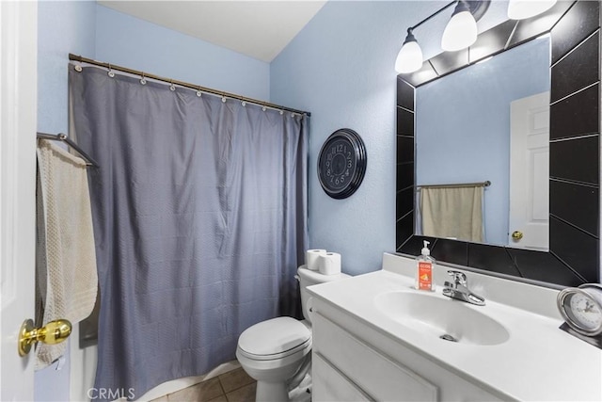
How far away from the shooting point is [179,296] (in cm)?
151

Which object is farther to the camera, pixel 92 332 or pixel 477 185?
pixel 92 332

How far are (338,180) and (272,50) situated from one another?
57.5 inches

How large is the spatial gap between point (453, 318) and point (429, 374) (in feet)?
1.23

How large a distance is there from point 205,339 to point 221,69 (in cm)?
216

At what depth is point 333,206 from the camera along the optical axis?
1.70m

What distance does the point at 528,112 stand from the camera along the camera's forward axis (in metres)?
0.87

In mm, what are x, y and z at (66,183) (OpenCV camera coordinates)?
(-810, -62, 845)

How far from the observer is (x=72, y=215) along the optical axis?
0.91 m

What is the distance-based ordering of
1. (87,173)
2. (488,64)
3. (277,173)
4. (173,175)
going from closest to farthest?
(488,64), (87,173), (173,175), (277,173)

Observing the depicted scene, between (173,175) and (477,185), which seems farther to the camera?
(173,175)

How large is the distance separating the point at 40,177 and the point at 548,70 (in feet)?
5.17

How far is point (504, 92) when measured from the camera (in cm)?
93

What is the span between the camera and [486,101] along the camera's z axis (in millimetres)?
977

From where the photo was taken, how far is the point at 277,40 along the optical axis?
82.6 inches

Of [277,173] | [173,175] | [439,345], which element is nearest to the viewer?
[439,345]

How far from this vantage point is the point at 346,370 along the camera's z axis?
83 centimetres

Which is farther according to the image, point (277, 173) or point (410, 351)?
point (277, 173)

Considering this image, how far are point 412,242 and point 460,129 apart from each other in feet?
1.81

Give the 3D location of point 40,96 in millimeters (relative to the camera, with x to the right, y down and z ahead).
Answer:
(-896, -360, 842)

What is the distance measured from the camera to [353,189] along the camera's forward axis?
151cm

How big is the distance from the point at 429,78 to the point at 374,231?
0.81m

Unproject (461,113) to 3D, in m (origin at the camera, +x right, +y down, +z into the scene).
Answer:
(0.69, -0.38, 1.06)
